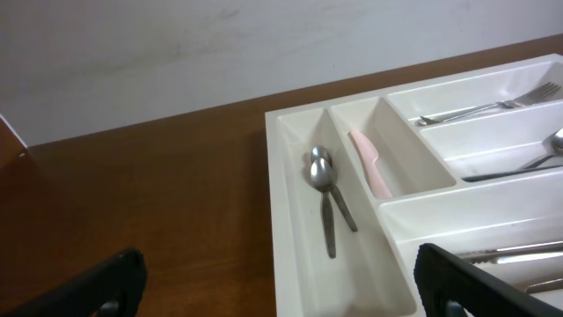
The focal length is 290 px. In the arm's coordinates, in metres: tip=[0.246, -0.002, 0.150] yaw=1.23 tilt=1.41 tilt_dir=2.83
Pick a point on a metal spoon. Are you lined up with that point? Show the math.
Metal spoon: pixel (544, 158)
Where the gripper would land, going straight down: below the picture
Offset right in the picture ~ 0.273 m
Offset up in the picture ~ 0.206 m
Picture right, in the arm's axes = (cos(yaw), sin(yaw)) = (cos(1.23), sin(1.23)) = (0.334, 0.942)
Picture up, in the arm's axes = (-sin(yaw), cos(yaw)) = (-0.942, 0.334)
Move = offset right * picture right + offset up * picture up = 0.273 * (0.334, 0.942) + 0.206 * (-0.942, 0.334) = (-0.103, 0.326) m
Goal = tip + move = (0.246, -0.002) + (-0.103, 0.326) = (0.143, 0.324) m
Length of the move = sqrt((-0.103)**2 + 0.326**2) = 0.342 m
Lined up (within 0.02 m)? 0.342 >= 0.02, so no
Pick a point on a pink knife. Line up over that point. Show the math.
Pink knife: pixel (368, 152)
Where the gripper would land, going straight down: below the picture
Offset right in the picture ~ 0.089 m
Offset up in the picture ~ 0.263 m
Picture right, in the arm's axes = (cos(yaw), sin(yaw)) = (cos(1.23), sin(1.23)) = (0.334, 0.942)
Picture up, in the arm's axes = (-sin(yaw), cos(yaw)) = (-0.942, 0.334)
Move = offset right * picture right + offset up * picture up = 0.089 * (0.334, 0.942) + 0.263 * (-0.942, 0.334) = (-0.218, 0.172) m
Goal = tip + move = (0.246, -0.002) + (-0.218, 0.172) = (0.028, 0.170) m
Length of the move = sqrt((-0.218)**2 + 0.172**2) = 0.278 m
Lined up before the move (within 0.02 m)? 0.278 >= 0.02, so no
